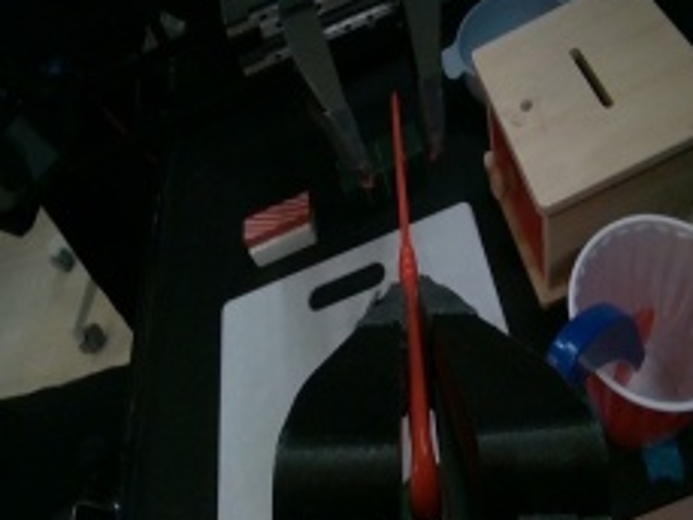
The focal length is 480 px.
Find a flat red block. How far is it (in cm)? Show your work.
Location: (279, 228)
Endpoints: (245, 245), (309, 218)
Apparent size = sqrt((309 - 245)^2 + (245 - 218)^2) = 69 px
Actual size: about 7.4 cm
Distance = focal length * actual size / apparent size = 480 * 7.4 / 69 = 51.5 cm
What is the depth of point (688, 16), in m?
0.536
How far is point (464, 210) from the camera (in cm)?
49.1
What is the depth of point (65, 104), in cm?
74.7
